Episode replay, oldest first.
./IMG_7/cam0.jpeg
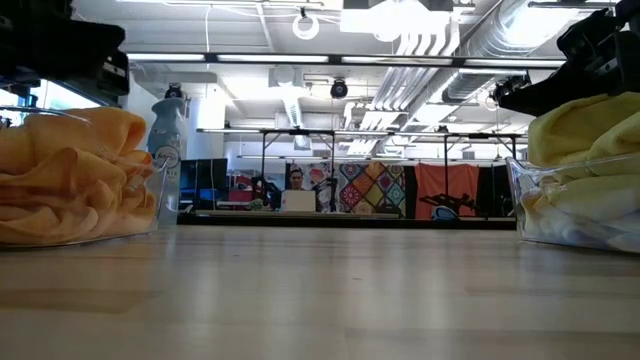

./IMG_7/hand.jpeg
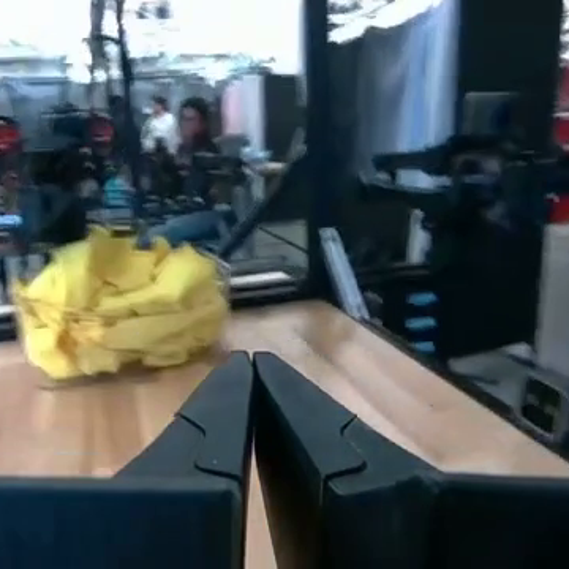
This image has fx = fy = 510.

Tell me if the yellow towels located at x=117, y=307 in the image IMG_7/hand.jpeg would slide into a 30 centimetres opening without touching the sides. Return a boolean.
True
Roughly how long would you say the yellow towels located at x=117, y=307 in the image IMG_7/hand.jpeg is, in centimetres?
25.5 centimetres.
